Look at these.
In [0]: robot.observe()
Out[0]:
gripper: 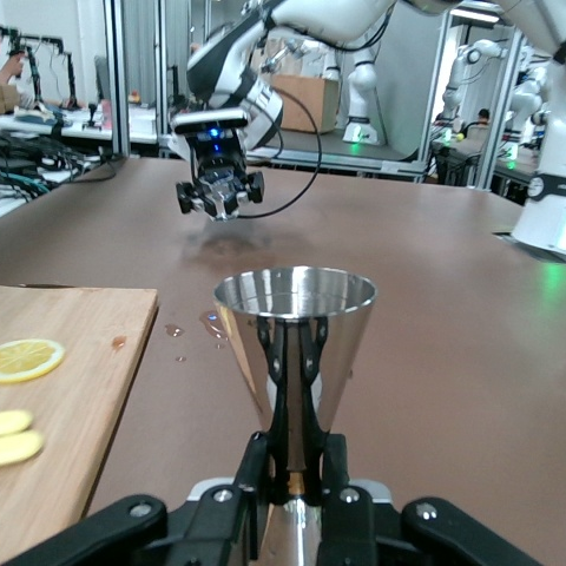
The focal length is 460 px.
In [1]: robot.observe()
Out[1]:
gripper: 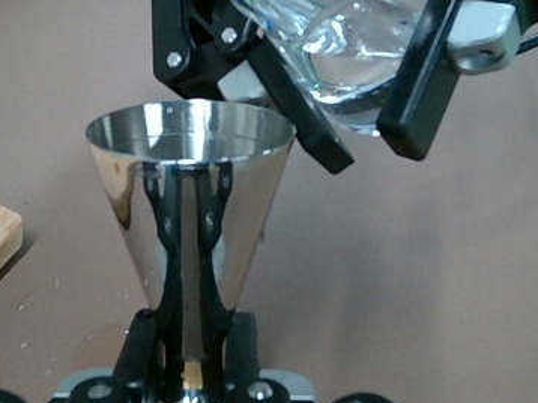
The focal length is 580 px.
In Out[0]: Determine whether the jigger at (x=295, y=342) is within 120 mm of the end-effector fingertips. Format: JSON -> {"value": true}
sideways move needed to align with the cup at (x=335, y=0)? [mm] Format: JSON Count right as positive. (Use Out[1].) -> {"right_mm": 42}
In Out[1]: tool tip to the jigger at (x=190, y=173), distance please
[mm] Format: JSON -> {"value_mm": 69}
